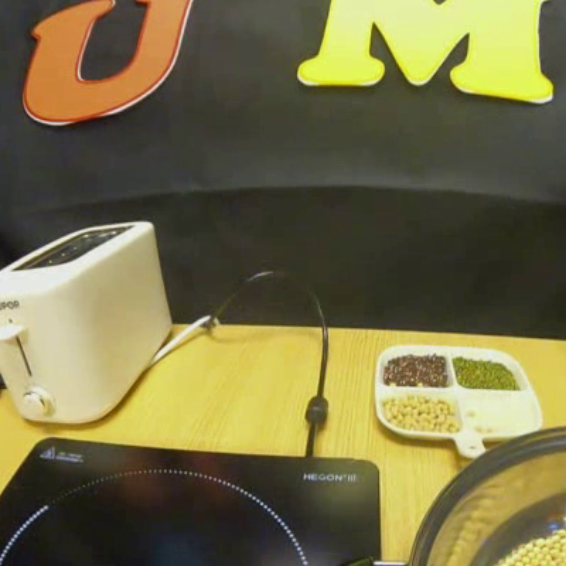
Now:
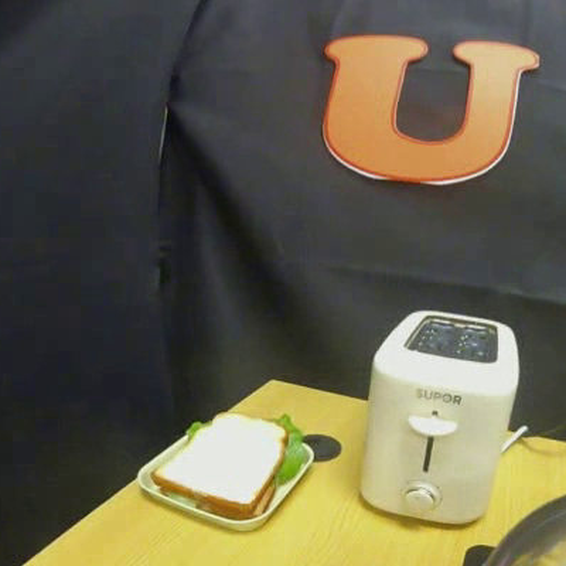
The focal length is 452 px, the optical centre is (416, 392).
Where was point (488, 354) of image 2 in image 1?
[86, 254]
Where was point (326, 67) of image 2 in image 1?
[31, 45]
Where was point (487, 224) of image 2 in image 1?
[158, 134]
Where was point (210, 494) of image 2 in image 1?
out of view
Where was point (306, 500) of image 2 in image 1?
out of view
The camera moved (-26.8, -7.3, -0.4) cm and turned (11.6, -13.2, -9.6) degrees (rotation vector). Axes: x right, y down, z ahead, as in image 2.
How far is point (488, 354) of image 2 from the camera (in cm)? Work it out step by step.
Same point in image 1: (86, 254)
Lens distortion: too large to triangulate
Estimated depth ~ 39.3 cm
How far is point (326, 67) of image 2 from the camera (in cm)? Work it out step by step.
Same point in image 1: (31, 45)
Lens distortion: too large to triangulate
Estimated depth ~ 49.9 cm
